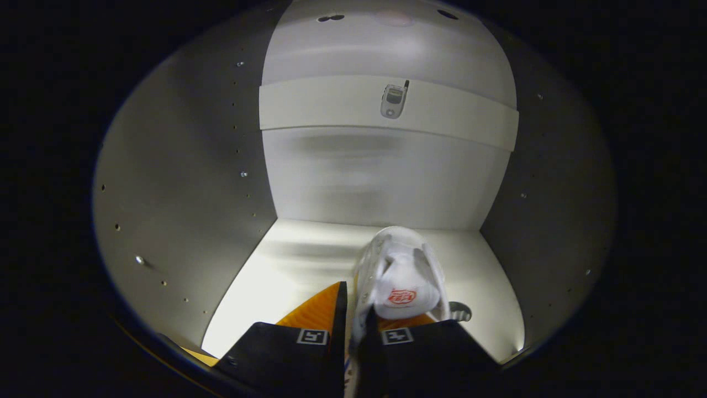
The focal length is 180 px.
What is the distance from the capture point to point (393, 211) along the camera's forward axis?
256 mm

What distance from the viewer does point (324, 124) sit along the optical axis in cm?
19.2

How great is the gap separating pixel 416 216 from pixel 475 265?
4.74 inches

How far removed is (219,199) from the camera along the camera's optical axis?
0.485 feet

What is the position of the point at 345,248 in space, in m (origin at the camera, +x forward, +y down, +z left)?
(0.237, 0.065, 0.017)

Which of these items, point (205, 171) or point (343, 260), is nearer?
point (205, 171)

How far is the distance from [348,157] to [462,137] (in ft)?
0.483

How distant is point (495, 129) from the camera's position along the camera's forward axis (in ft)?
0.535

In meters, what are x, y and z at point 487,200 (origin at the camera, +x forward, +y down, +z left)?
(0.228, -0.010, -0.199)

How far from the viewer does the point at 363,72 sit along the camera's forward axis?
0.495 feet

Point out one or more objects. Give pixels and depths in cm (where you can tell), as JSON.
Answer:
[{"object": "cabinet floor", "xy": [287, 271], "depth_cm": 19.4}, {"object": "white shoe cabinet", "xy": [182, 182]}, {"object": "white shelf", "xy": [331, 102], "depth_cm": 17.7}, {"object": "small silver phone", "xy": [394, 99], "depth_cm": 16.9}]

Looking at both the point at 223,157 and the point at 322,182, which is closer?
the point at 223,157

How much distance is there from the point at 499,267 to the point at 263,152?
1.268 ft

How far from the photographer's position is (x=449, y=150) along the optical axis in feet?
0.641

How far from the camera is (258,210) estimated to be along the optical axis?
22.5 cm

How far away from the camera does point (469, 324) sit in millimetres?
121

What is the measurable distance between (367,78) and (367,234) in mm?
240

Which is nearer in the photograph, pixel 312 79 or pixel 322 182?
pixel 312 79
